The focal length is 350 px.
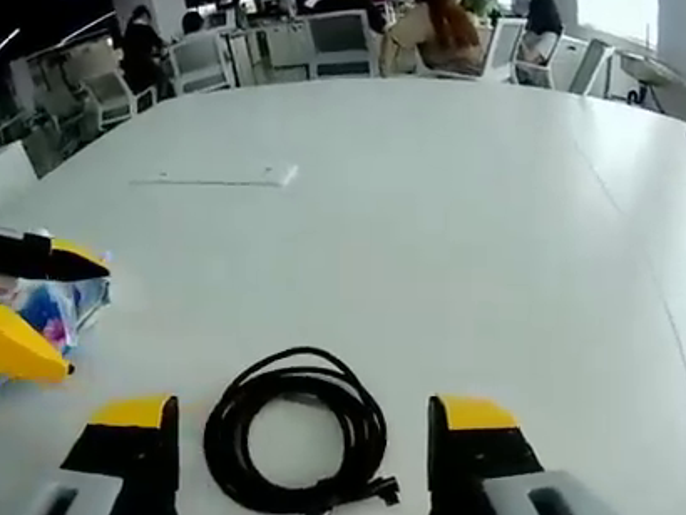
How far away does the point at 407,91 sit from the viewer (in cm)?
76.2

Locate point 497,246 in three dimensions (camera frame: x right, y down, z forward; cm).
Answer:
(15.3, -0.9, 32.4)

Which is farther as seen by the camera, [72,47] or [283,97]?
[72,47]

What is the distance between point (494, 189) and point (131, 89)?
10.856 feet

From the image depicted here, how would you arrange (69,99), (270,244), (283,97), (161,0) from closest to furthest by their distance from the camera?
(270,244)
(283,97)
(69,99)
(161,0)

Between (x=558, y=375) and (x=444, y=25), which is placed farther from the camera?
(x=444, y=25)

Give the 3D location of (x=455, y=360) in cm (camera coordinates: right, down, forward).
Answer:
(8.2, 7.3, 23.7)

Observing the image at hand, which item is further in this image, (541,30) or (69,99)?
(69,99)

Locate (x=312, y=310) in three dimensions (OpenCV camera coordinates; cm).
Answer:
(-2.5, 4.3, 28.6)

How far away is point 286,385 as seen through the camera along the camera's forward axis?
0.724 feet

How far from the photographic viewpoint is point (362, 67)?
2.227m

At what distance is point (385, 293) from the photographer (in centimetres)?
29.3

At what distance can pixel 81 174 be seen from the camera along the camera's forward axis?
618 millimetres

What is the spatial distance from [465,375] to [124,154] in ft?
2.560

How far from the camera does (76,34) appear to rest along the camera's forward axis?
349.7cm

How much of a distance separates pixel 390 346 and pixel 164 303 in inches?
8.20

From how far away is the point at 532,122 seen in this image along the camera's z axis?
22.53 inches

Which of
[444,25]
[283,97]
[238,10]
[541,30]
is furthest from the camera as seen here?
[238,10]

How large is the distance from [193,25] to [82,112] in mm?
2465

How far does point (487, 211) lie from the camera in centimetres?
36.8

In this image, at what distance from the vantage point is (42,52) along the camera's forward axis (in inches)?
126.31

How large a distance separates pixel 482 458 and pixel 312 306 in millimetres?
227

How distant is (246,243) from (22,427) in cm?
30.0
